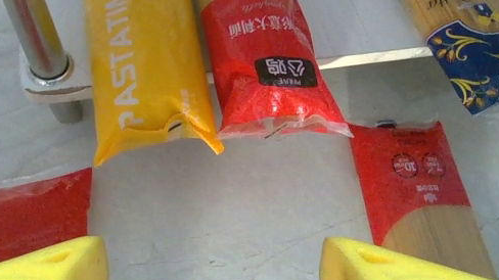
which direction does the dark label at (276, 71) need to be dragged to reach the yellow spaghetti pack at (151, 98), right or left?
a: right b: left
Answer: b: left
Would the gripper fingertips overshoot the dark label given a forward move of 40 centimeters?
a: Yes b: No
Answer: a: Yes
